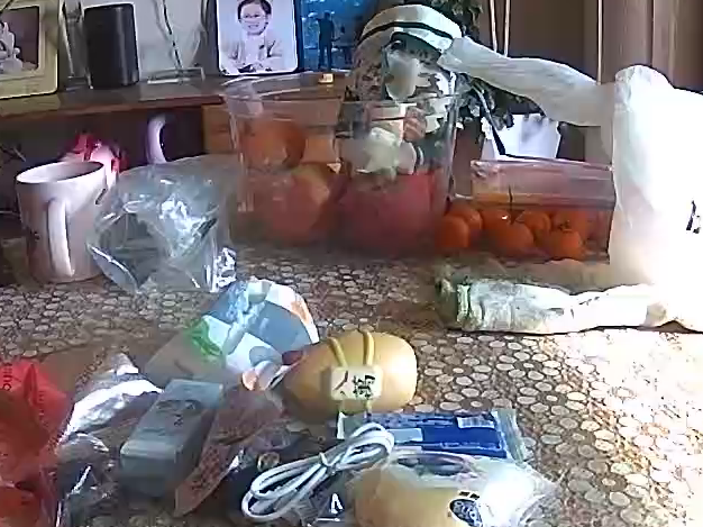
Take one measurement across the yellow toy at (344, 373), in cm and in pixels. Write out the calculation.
Actual size ~ 7.8 cm
Opposite edges: (281, 383), (416, 363)
Size in the image = sqrt((416 - 281)**2 + (383 - 363)**2) = 136 px
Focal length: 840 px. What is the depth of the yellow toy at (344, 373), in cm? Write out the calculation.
Distance from the camera = focal length * actual size / size in the image = 840 * 7.8 / 136 = 48.2 cm
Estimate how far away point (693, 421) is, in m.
0.455
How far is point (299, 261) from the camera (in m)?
0.739
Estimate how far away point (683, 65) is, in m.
1.594
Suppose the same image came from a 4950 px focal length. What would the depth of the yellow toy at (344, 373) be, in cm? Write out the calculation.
Distance from the camera = focal length * actual size / size in the image = 4950 * 7.8 / 136 = 283.9 cm
